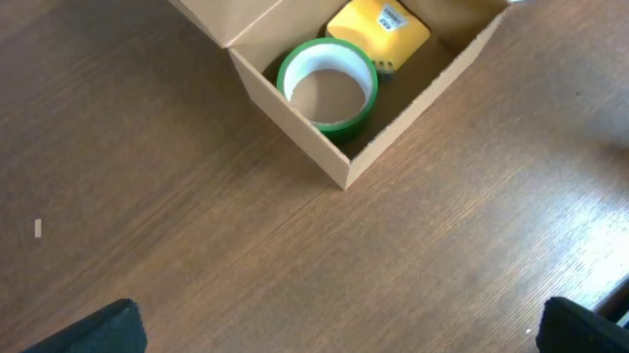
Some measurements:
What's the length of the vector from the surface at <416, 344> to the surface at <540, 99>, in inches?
10.8 inches
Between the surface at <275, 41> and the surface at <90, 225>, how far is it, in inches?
9.6 inches
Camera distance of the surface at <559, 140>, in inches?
15.4 inches
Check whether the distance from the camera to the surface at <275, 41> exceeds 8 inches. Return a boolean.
true
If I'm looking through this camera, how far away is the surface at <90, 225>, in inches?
15.7 inches
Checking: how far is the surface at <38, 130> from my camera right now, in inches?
16.5 inches
